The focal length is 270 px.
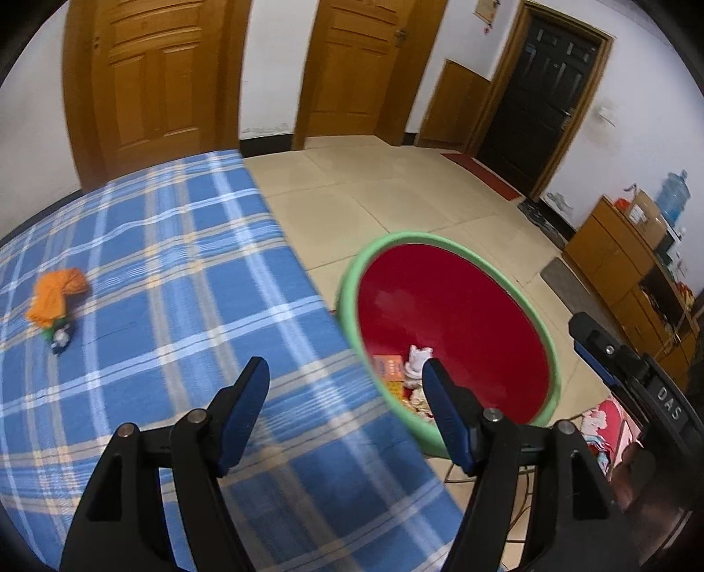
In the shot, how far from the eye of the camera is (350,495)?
118 mm

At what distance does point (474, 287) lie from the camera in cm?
32.6

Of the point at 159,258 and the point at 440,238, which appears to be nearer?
the point at 159,258

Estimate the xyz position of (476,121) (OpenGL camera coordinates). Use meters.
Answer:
(1.281, 1.695, -2.102)

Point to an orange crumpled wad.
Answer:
(57, 297)

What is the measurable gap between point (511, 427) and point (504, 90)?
9.911 ft

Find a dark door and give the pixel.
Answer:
(541, 92)

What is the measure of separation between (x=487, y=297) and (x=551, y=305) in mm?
1223

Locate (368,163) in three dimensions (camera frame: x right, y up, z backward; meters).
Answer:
(0.125, 0.830, -1.626)

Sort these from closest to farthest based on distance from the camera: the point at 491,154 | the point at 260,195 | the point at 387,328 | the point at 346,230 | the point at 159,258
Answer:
the point at 159,258 → the point at 260,195 → the point at 387,328 → the point at 346,230 → the point at 491,154

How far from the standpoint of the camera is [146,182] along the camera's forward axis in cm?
24.2

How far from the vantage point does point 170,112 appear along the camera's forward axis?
41.04 inches

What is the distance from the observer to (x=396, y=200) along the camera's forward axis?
139.5 centimetres

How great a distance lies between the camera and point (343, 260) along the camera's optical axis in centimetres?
102.3

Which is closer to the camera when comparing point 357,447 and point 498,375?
point 357,447

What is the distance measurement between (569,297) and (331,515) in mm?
1746

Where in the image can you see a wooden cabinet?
(616, 264)

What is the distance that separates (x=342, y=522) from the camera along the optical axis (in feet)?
0.349

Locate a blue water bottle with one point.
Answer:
(673,196)

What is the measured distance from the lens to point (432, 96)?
67.50 inches

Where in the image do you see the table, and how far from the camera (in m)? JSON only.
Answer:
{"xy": [185, 273], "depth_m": 0.183}

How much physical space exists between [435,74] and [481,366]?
2.218 metres
